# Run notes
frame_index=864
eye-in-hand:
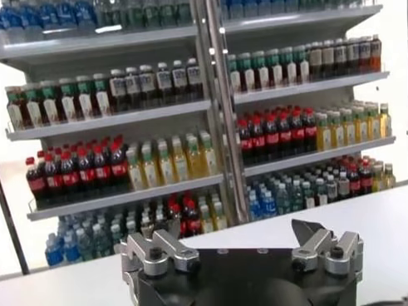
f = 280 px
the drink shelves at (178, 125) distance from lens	5 ft.
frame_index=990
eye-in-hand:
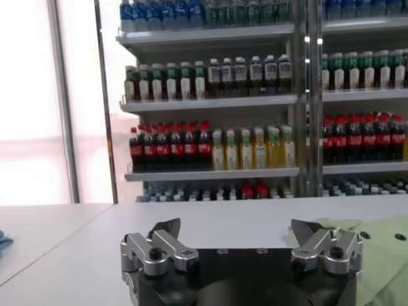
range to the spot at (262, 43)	5 ft.
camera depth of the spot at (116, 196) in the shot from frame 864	4 ft.
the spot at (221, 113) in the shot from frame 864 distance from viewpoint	4 ft.
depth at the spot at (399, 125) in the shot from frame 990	4 ft.
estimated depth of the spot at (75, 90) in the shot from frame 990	7 ft.
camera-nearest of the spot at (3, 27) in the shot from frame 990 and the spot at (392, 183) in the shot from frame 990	The spot at (392, 183) in the shot from frame 990.
